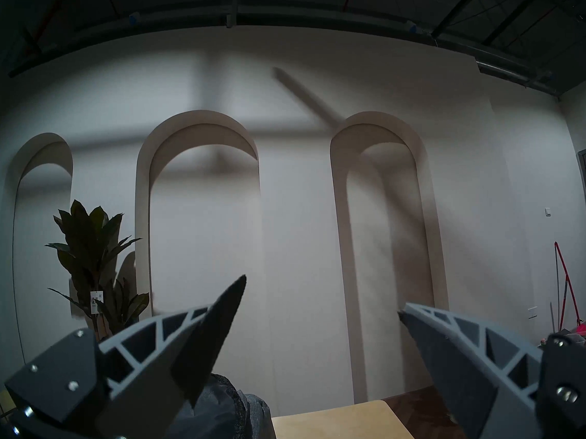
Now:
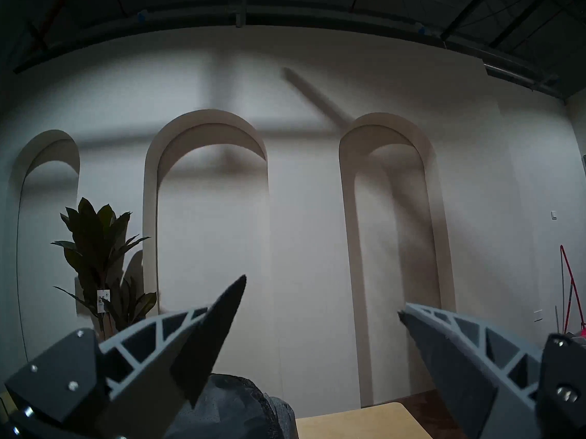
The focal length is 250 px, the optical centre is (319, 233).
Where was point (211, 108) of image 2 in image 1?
[202, 109]
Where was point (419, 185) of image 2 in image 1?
[411, 183]
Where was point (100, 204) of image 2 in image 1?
[92, 206]
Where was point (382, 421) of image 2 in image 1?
[364, 419]
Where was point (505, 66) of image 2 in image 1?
[498, 63]
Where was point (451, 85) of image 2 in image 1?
[442, 83]
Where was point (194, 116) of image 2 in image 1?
[185, 117]
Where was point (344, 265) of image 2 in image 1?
[336, 264]
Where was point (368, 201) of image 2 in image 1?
[360, 200]
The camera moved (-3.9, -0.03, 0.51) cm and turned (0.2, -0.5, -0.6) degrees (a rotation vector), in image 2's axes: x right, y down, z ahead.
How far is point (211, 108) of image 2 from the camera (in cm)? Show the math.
Same point in image 1: (202, 109)
Lens distortion: too large to triangulate
Estimated depth ≈ 161.0 cm
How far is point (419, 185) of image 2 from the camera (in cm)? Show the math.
Same point in image 1: (411, 183)
Lens distortion: small
Corrected for the turn = (411, 183) rotated by (-0.2, 0.5, 0.6) degrees = (414, 185)
Shift in x = 414 - 419 = -5 px, too small to triangulate
Estimated depth ≈ 202.1 cm
